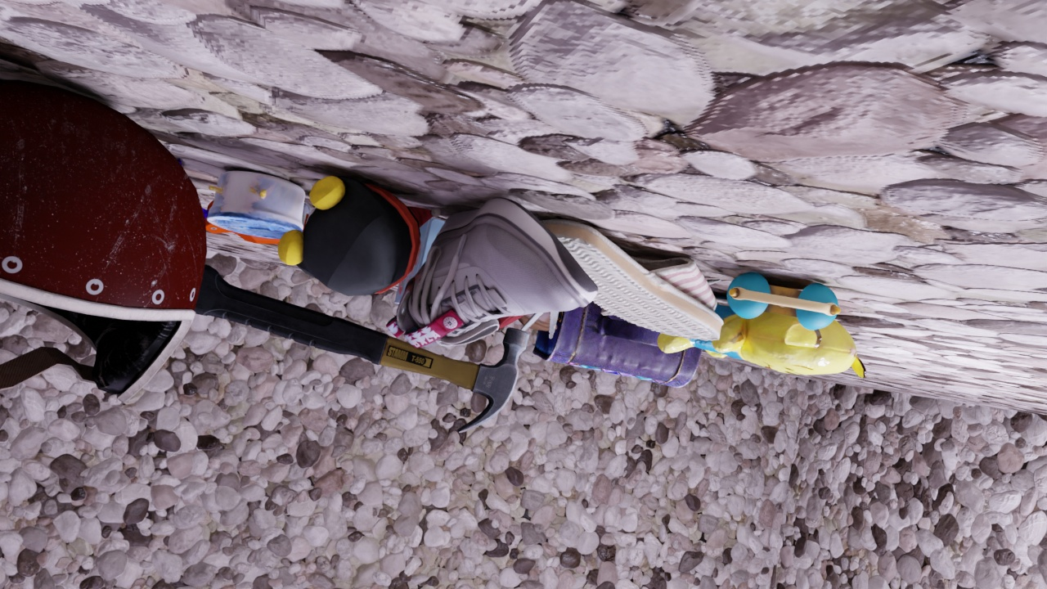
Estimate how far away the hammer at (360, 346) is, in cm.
75.1
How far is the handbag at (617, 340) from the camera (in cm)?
106.1
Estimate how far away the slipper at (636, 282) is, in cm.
71.8
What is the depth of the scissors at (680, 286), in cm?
87.6
